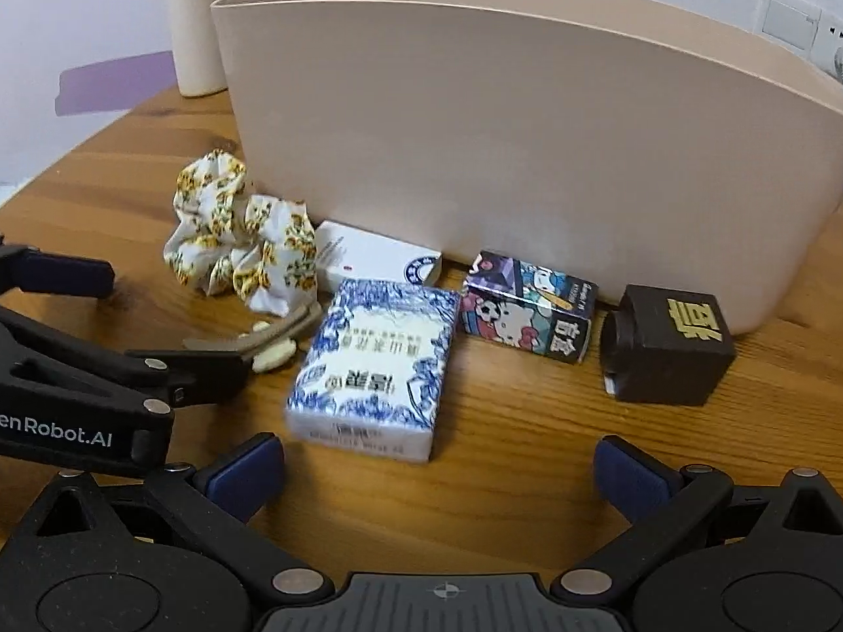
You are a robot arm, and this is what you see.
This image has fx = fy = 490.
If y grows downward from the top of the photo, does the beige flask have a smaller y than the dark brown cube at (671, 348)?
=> yes
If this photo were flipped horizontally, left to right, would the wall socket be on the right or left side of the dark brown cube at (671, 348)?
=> left
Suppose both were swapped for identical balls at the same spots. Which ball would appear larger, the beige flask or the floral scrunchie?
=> the floral scrunchie
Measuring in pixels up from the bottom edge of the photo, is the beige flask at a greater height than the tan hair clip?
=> yes
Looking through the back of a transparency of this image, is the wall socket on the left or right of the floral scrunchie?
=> left
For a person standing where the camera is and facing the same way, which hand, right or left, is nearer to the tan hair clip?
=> left
